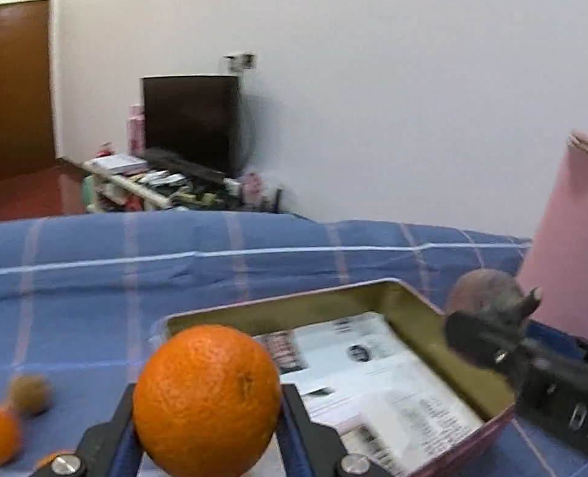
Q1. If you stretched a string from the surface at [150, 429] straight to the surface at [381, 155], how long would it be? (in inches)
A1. Approx. 49.8 inches

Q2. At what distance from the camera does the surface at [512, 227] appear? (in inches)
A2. Approx. 38.8 inches

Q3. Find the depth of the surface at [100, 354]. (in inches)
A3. Approx. 9.0 inches

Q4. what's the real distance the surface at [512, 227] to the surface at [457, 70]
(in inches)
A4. Approx. 19.1 inches

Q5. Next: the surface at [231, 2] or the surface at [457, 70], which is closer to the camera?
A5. The surface at [457, 70]

